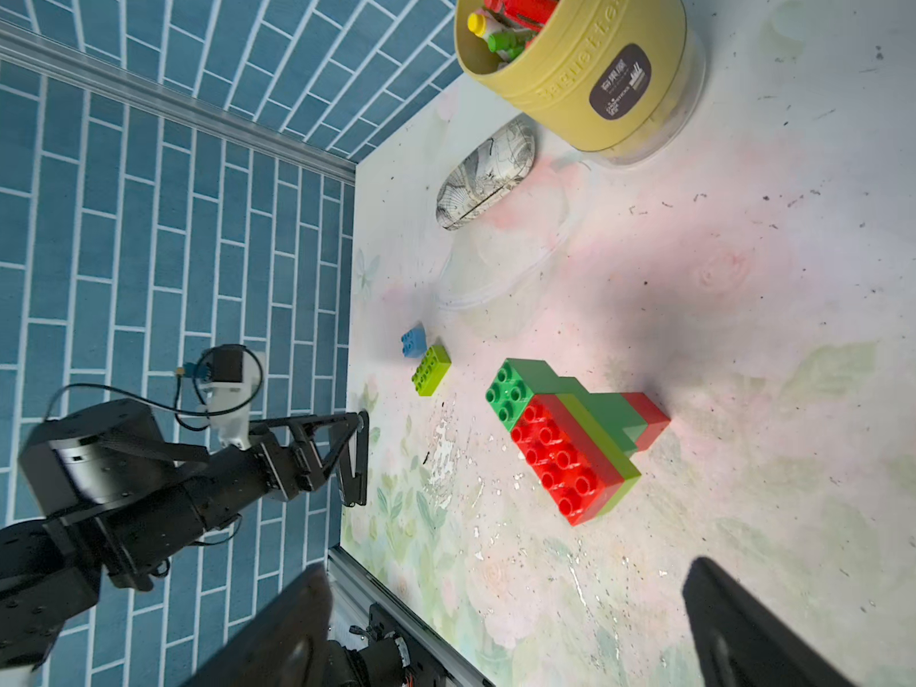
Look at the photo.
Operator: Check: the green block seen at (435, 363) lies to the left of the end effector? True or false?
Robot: True
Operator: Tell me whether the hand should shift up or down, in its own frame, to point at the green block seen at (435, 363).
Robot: Down
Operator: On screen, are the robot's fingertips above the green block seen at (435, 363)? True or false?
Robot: False
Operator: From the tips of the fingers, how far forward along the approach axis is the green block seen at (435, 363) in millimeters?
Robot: 402 mm
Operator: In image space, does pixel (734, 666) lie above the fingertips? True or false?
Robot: False
